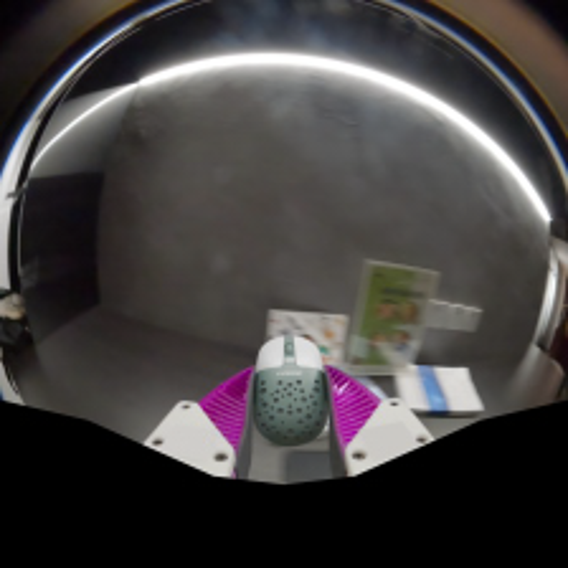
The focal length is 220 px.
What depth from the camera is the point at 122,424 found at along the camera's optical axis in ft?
0.840

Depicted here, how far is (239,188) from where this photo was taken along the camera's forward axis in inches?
21.39

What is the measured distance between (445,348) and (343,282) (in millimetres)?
486

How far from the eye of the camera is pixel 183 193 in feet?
1.814

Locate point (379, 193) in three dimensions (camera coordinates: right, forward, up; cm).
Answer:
(25.4, 52.3, 24.0)

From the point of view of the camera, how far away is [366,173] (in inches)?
20.15

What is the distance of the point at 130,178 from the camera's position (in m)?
0.547

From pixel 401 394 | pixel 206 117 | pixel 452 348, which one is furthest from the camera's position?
pixel 452 348

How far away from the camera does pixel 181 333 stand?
0.642 metres

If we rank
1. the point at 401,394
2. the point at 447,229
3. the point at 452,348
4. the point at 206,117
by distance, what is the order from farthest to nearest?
the point at 452,348
the point at 447,229
the point at 206,117
the point at 401,394

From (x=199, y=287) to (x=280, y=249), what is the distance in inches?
10.18

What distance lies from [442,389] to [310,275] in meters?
0.520

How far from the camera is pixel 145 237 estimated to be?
586mm

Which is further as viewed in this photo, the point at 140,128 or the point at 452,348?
the point at 452,348

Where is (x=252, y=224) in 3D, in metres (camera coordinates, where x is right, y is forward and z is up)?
(-0.084, 0.563, 0.154)

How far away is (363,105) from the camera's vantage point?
0.454m

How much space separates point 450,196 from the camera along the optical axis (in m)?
0.501

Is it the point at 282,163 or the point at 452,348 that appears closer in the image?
the point at 282,163

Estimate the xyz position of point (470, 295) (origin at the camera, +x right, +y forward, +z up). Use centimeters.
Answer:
(65.6, 57.0, -4.3)

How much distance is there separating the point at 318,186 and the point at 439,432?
69.8cm

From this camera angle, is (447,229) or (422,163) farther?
(447,229)

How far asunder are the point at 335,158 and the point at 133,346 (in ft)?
2.499

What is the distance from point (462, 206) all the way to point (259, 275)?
0.687m
